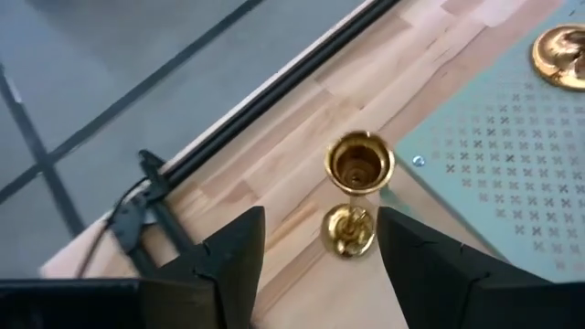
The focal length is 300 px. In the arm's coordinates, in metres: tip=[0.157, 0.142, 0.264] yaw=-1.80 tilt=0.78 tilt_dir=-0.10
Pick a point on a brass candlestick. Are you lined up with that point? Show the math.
Brass candlestick: at (559, 45)
Where the gripper would land if it went straight down: (333, 275)
Error right in the picture: about 0.199 m
Error up in the picture: about 0.167 m
Picture right, in the arm's axes = (cos(yaw), sin(yaw)) = (cos(-1.80), sin(-1.80)) = (-0.227, -0.974)
Picture up, in the arm's axes = (-sin(yaw), cos(yaw)) = (0.974, -0.227)
Move = error right * picture right + error up * picture up = 0.199 * (-0.227, -0.974) + 0.167 * (0.974, -0.227) = (0.117, -0.232) m
Target = tip + move = (0.157, 0.142) + (0.117, -0.232) = (0.274, -0.090) m
Distance to move = sqrt(0.117^2 + (-0.232)^2) = 0.260 m
Lined up (within 0.02 m)? 0.260 >= 0.02, so no
